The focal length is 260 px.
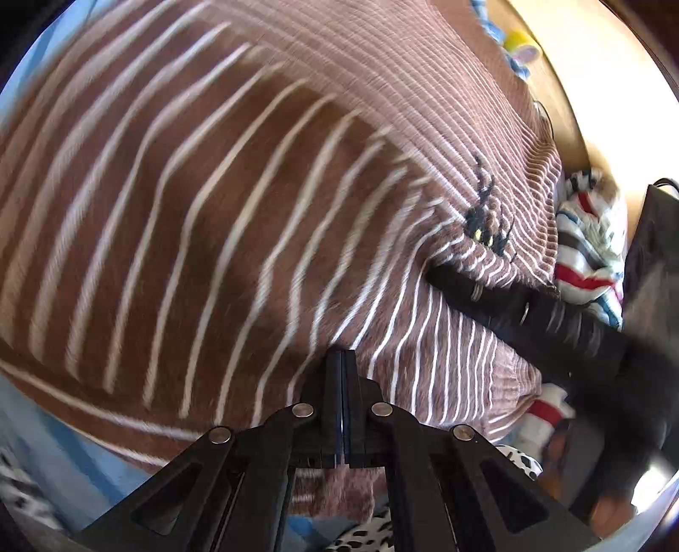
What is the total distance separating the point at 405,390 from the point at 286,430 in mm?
100

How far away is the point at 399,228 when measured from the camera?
137 millimetres

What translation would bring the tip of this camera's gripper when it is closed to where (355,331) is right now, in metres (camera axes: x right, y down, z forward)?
(0.010, -0.012, 0.002)

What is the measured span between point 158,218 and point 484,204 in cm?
20.8

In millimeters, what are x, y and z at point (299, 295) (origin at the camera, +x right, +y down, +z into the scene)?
(-17, 4, 116)

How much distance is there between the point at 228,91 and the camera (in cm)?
8.6

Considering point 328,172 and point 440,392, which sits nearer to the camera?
point 328,172

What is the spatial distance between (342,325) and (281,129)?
98 millimetres

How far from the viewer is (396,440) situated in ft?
0.229

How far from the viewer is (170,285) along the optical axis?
0.090 meters

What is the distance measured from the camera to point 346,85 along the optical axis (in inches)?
4.27

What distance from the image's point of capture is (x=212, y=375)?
10.1 cm

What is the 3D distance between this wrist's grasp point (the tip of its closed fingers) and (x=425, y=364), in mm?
69

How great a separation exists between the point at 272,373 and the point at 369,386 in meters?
0.047

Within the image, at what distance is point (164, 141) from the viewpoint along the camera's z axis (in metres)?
0.078

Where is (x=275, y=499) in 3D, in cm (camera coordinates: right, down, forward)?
(-1.5, 5.1, 4.6)

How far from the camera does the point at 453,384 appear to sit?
177mm

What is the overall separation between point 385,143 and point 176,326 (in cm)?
13.3

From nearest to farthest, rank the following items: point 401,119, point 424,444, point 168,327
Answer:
point 424,444, point 168,327, point 401,119

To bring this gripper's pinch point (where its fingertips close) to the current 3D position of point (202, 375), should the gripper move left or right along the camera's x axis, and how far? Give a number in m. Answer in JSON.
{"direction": "left", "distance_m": 0.059}

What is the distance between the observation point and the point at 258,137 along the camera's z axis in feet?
0.315

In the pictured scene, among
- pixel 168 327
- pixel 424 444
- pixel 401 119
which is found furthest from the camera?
pixel 401 119

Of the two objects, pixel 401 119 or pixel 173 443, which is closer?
pixel 173 443

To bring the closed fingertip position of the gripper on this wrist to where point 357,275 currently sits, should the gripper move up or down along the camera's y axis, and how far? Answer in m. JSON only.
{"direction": "up", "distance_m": 0.040}

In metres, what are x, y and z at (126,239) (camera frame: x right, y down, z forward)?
(-0.085, -0.019, 0.078)

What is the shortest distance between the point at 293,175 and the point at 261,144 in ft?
0.067

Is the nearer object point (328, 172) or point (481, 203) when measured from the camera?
point (328, 172)
